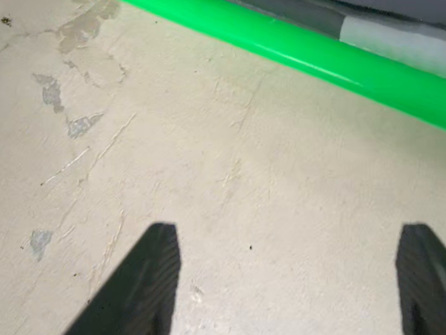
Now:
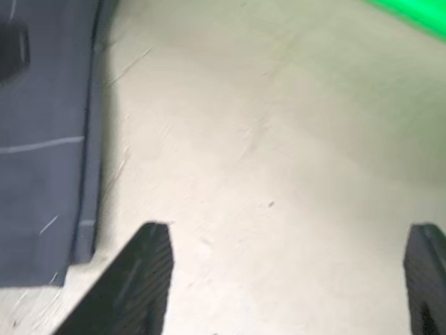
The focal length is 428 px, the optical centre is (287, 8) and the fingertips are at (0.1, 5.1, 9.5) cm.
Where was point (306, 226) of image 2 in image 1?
[284, 264]
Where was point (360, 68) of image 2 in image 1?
[319, 104]
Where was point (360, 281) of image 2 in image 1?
[338, 312]
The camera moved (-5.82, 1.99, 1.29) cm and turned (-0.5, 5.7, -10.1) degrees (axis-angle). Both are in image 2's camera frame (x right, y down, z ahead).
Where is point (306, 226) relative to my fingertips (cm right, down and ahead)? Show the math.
Match in image 1: (284, 264)
Lens distortion: small
Corrected for the turn = (284, 264) rotated by (0.5, -5.7, 10.1) degrees = (197, 253)
Disparity in x = 197 - 306 = -109 px
Pixels from centre = 197 - 287 = -90 px
Depth = (focal length * move right - pixels from centre * move ahead) / disparity = (428 * (-5.82) - (-90) * 1.29) / (-109) = (-2490.96 - (-116.1)) / (-109) = -2374.86 / (-109) = 21.8 cm
Right of the camera: about 1.0 cm
Down from the camera: about 10.3 cm
From the fingertips = (right, down, depth) - fingertips = (1.0, 10.3, 21.8) - (0.1, 5.1, 9.5) = (0.9, 5.2, 12.3) cm
Is that point where the fingertips would close? no
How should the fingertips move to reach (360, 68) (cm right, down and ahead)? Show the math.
Match in image 1: (319, 104)
Lens distortion: small
Corrected for the turn = (319, 104) rotated by (0.5, -5.7, 10.1) degrees = (260, 100)
Disparity in x = 260 - 360 = -100 px
Pixels from centre = 260 - 287 = -27 px
Depth = (focal length * move right - pixels from centre * move ahead) / disparity = (428 * (-5.82) - (-27) * 1.29) / (-100) = (-2490.96 - (-34.83)) / (-100) = -2456.13 / (-100) = 24.6 cm
Right of the camera: about 4.2 cm
Down from the camera: about 3.2 cm
From the fingertips = (right, down, depth) - fingertips = (4.2, 3.2, 24.6) - (0.1, 5.1, 9.5) = (4.1, -1.9, 15.1) cm
Is that point where the fingertips would close? no
